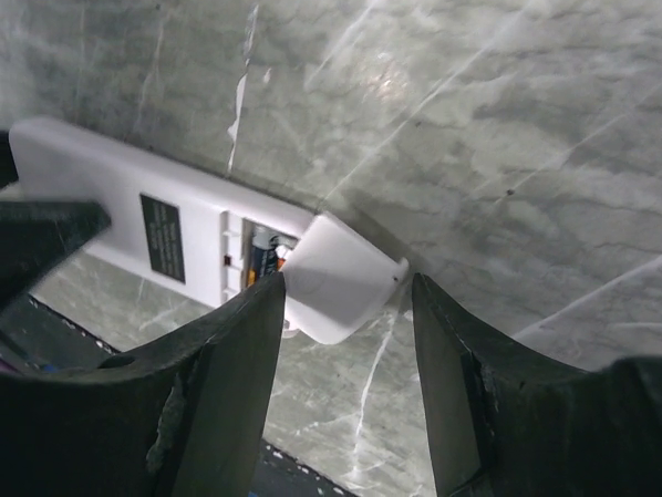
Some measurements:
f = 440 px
forward gap from the fingertips along the gripper's pointing direction to the black label at (163,231) (cm): 2.1
the black label at (163,231) side-to-side offset relative to the gripper (cm; positive means right): -6.9
